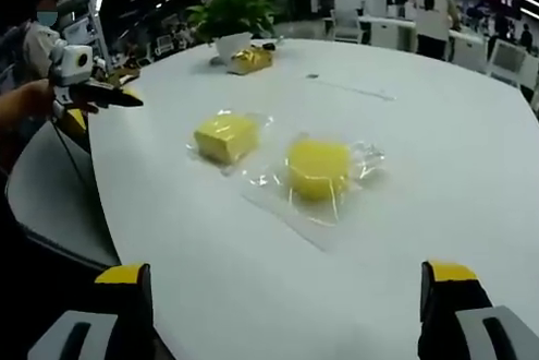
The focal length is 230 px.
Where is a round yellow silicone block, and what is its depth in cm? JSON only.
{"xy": [318, 164], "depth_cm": 26.1}
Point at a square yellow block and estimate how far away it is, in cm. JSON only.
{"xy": [225, 136], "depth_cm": 32.7}
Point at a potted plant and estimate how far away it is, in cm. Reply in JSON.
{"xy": [233, 15], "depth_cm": 72.3}
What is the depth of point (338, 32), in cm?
297.9
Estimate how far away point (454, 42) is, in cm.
189.7
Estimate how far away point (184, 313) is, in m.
0.170
